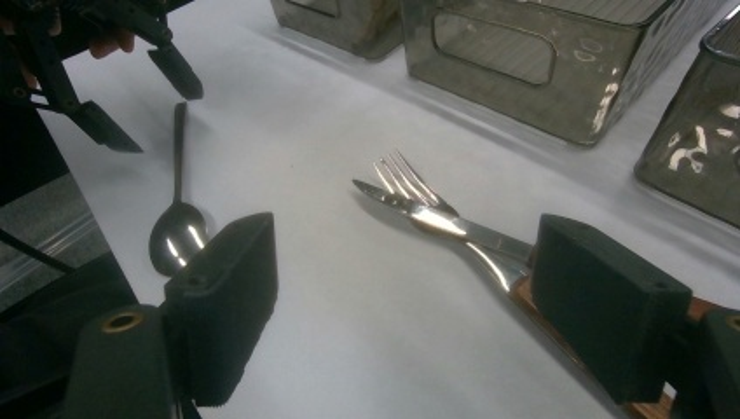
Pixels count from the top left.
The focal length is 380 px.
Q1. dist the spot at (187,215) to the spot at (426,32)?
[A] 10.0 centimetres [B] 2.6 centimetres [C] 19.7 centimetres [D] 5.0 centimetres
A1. C

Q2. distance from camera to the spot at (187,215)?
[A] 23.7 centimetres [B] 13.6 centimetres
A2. A

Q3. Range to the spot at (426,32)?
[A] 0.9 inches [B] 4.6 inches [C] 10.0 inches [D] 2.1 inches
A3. C

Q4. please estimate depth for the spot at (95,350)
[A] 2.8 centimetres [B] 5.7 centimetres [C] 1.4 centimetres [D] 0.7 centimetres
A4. B

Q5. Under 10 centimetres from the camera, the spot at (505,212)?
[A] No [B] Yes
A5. A

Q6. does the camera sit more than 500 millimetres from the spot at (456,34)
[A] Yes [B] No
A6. B

